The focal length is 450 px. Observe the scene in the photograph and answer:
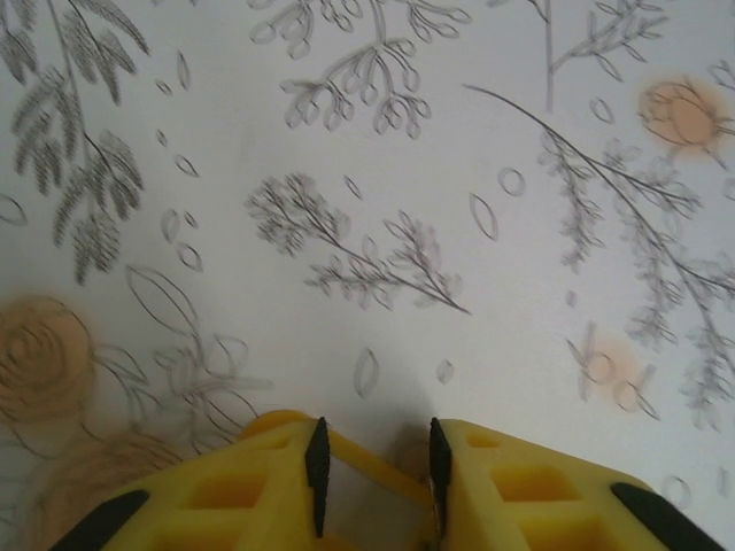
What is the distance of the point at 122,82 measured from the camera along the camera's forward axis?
0.345 feet

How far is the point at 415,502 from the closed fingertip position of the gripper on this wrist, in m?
0.017

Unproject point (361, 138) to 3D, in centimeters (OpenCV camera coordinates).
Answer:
(-0.2, -3.3, 10.7)

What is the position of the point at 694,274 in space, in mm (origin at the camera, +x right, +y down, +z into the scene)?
(78, 0, 106)

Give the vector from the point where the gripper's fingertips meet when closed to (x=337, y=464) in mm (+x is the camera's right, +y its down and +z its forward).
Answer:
(-9, 6, 3)

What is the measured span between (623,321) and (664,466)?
0.033 m

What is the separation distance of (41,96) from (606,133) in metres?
0.136

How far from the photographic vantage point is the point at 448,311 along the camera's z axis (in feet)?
0.335

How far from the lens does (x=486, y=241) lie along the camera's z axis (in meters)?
0.105

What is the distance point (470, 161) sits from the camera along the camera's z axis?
0.107m

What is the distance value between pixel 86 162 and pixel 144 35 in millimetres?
34

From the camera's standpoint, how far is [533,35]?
11.2 cm

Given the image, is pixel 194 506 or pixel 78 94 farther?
pixel 78 94

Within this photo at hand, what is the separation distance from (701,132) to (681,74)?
0.016 metres

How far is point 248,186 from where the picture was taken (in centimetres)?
10.4

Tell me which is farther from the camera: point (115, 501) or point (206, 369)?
point (206, 369)

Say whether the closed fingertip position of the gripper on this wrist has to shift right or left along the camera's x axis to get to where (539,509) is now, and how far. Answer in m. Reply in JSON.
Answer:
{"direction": "right", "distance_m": 0.020}

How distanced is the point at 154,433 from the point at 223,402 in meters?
0.016

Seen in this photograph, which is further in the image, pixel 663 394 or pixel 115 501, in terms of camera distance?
pixel 663 394

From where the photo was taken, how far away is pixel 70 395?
9.6cm

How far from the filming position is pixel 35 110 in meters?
0.103

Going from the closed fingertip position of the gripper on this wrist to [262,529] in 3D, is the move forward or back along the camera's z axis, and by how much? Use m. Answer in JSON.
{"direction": "back", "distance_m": 0.038}

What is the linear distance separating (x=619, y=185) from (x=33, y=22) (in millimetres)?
146

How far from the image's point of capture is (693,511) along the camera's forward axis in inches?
3.91

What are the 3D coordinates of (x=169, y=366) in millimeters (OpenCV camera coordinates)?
(-44, 20, 97)
